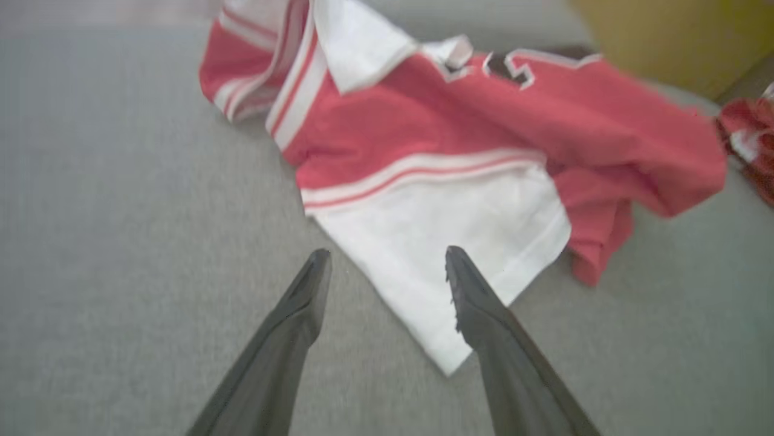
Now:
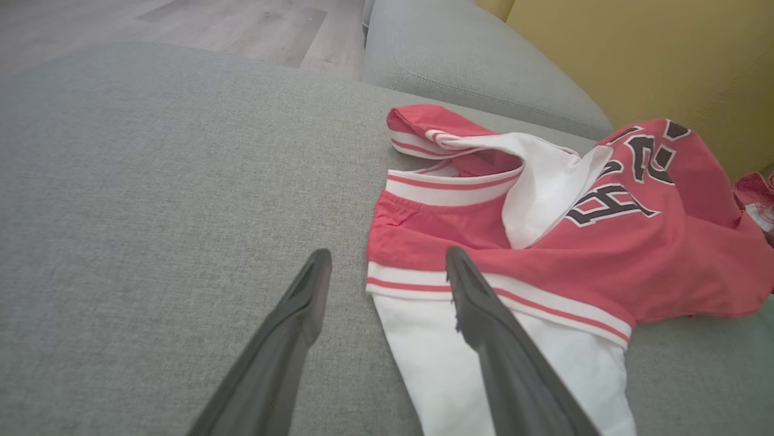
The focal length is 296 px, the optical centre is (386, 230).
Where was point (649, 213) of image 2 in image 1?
moved
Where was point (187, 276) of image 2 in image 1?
[190, 354]
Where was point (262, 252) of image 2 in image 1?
[259, 307]
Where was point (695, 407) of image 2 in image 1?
[682, 367]
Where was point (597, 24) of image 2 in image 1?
out of view
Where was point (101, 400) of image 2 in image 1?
out of view
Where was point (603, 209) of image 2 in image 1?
moved
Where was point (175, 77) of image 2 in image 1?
[101, 86]
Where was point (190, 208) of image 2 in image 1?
[169, 271]
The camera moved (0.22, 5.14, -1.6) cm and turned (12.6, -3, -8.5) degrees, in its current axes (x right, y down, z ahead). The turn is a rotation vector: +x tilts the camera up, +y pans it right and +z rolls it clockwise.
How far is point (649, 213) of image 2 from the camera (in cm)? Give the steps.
In image 1: it moved, so can't triangulate
Depth ≈ 19.0 cm
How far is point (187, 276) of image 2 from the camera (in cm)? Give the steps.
In image 1: (190, 354)
Lens distortion: small
Corrected for the turn = (190, 354) rotated by (-12.6, 3, 8.5) degrees = (169, 399)
Shift in y = 399 − 276 = 123 px
Pixels from centre = 399 − 230 = 169 px
Depth = (focal length × move down − pixels from centre × move ahead) ÷ shift = (296 × 5.14 − 169 × (-1.6)) ÷ 123 = (1521.44 − (-270.4)) ÷ 123 = 1791.84 ÷ 123 = 14.6 cm
